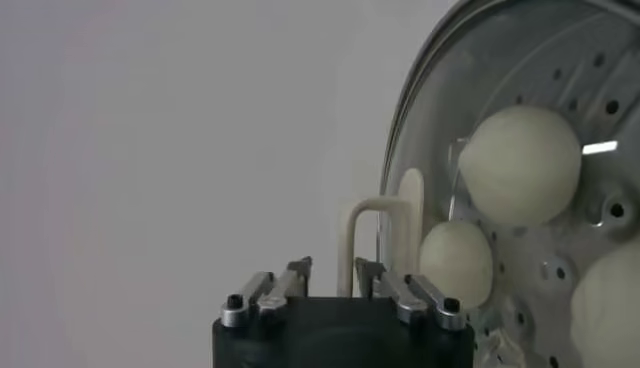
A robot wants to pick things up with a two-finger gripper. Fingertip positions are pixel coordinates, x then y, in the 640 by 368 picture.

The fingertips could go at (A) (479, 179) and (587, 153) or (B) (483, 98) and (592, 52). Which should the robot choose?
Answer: A

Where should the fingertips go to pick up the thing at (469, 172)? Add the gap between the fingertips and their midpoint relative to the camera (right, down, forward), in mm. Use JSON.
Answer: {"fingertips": [[520, 235], [525, 94]], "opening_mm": 89, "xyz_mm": [128, -13, 207]}

